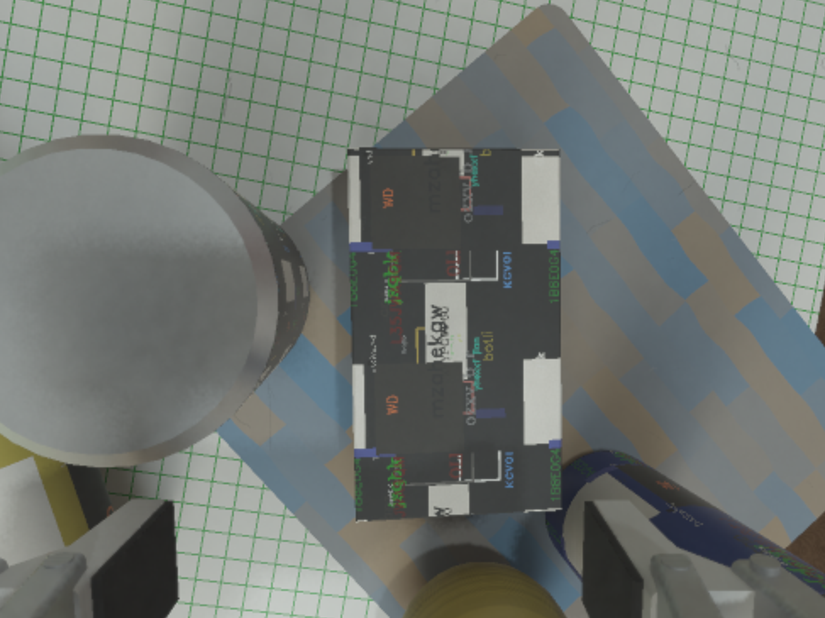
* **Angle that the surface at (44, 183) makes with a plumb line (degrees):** 90 degrees
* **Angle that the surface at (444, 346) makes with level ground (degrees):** 0 degrees
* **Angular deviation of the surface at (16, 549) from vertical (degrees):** 57 degrees
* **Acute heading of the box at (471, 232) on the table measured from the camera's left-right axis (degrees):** 89 degrees
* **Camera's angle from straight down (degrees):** 6 degrees
